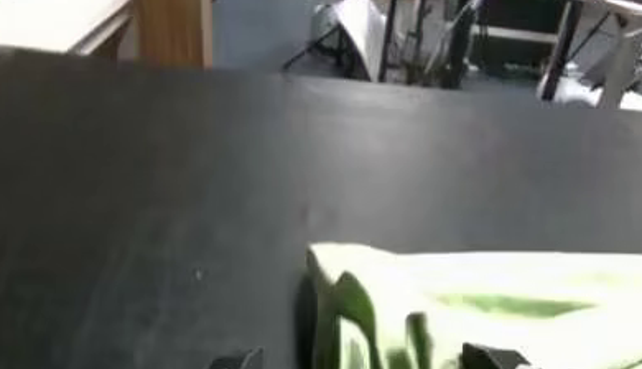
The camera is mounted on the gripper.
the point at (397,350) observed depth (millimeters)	232
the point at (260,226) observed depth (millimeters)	324
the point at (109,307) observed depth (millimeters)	251
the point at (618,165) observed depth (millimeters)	467
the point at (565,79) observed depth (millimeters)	2838
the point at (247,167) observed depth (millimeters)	390
